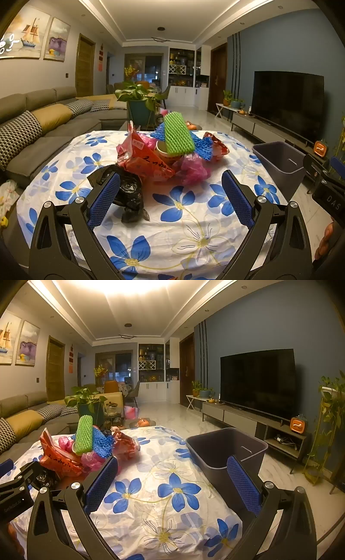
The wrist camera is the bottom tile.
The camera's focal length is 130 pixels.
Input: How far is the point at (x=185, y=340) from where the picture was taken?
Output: Depth: 3775 mm.
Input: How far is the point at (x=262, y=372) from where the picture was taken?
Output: Depth: 1346 mm.
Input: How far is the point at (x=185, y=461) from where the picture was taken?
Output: Depth: 377 mm.
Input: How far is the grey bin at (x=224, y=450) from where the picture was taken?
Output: Depth: 528 mm.
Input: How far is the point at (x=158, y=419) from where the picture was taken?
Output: Depth: 2841 mm.
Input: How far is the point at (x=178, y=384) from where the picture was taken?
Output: Depth: 4683 mm.
